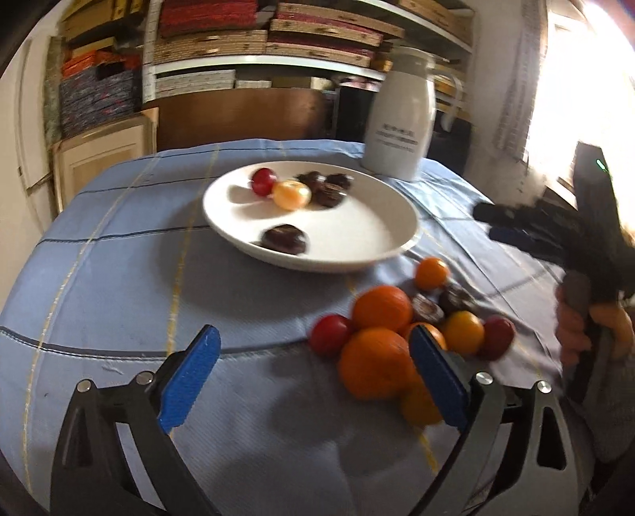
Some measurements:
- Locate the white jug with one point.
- (399, 119)
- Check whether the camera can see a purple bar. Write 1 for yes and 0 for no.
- 0
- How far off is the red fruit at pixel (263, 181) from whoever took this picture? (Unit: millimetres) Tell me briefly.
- About 290 mm from the camera.
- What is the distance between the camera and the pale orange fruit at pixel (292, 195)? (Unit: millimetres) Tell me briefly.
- Depth: 281 mm.
